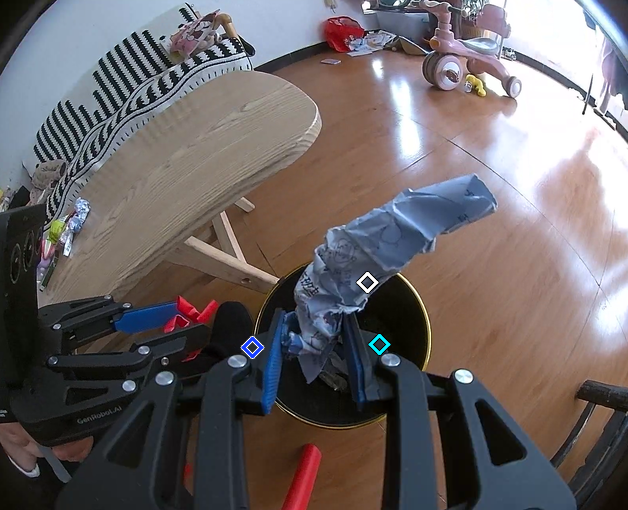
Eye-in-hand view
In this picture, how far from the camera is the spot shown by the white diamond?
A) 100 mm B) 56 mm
A
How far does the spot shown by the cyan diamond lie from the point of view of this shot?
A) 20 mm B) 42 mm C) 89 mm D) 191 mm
C
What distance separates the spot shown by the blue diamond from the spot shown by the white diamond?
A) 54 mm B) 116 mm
A
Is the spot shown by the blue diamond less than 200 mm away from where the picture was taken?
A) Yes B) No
A
